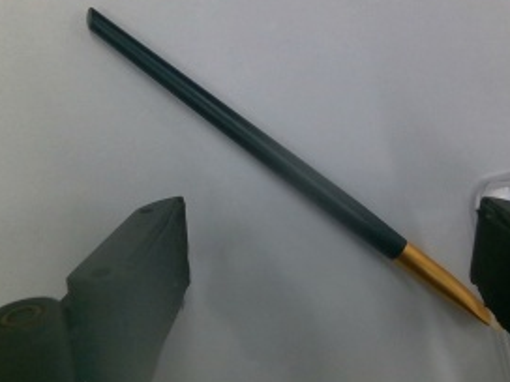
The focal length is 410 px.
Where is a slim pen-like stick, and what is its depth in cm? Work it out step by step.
Position in the image: (340, 205)
Endpoints: (89, 17), (492, 320)
Span in the image = √((492 − 89)² + (320 − 17)²) = 504 px
Actual span ≈ 14.4 cm
Distance from the camera = focal length × actual span ÷ span in the image = 410 × 14.4 ÷ 504 = 11.7 cm
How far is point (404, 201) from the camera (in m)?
0.124
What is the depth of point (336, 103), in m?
0.121
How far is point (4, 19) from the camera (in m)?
0.106
